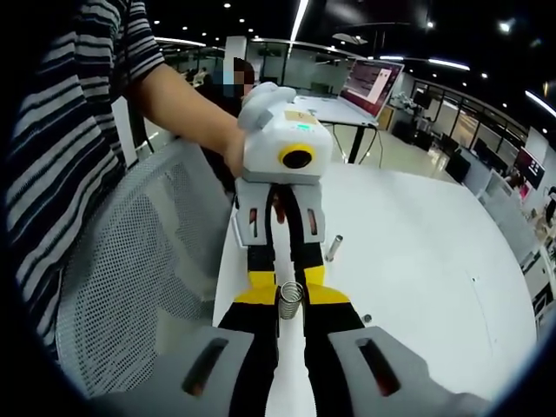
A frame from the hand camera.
What distance separates pixel (367, 300) from the camera? [meters] Number only. 0.243
Pixel (334, 232): less than 0.2m from camera? Reply YES or NO. NO
Pixel (261, 165) is how far from the camera? [meters] Number only. 0.142
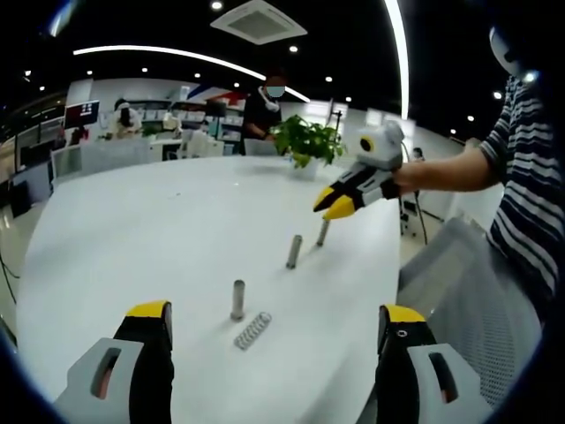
What distance separates pixel (141, 110) from the camera? [meters] Number only. 2.974
Pixel (123, 262): less than 0.1m from camera? Reply YES or NO. NO
Pixel (123, 247) is how far from the camera? [meters] Number only. 0.243
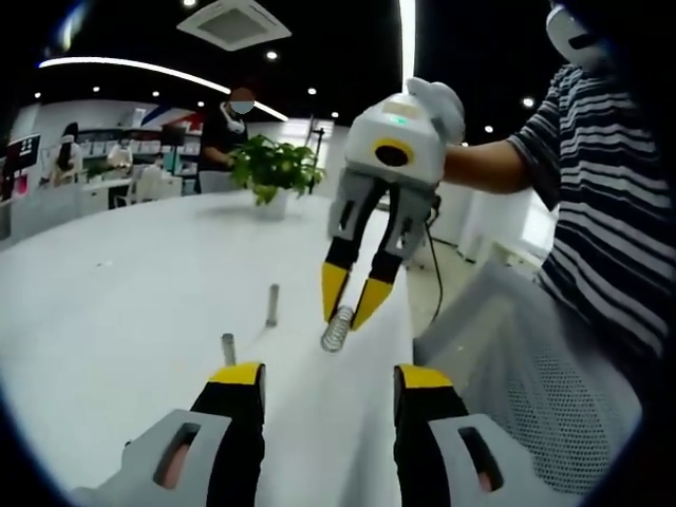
What distance separates pixel (389, 292) from the camera? [meters] Number only. 0.169
Pixel (149, 240): less than 0.22m from camera? Reply YES or NO. NO
Pixel (303, 222) is how far from the camera? [meters] Number only. 0.888
